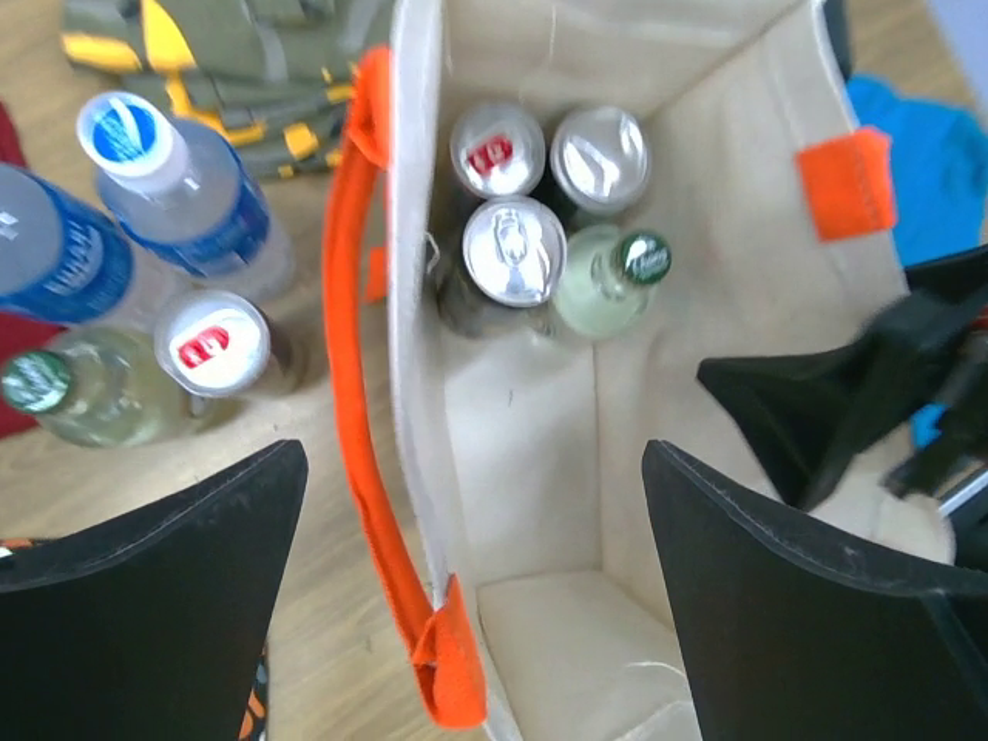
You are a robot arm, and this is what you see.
How far must the fingertips go to be at the green-capped bottle at (x=610, y=278)? -> 184 mm.
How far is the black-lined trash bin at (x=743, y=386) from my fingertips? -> Can't see any black-lined trash bin.
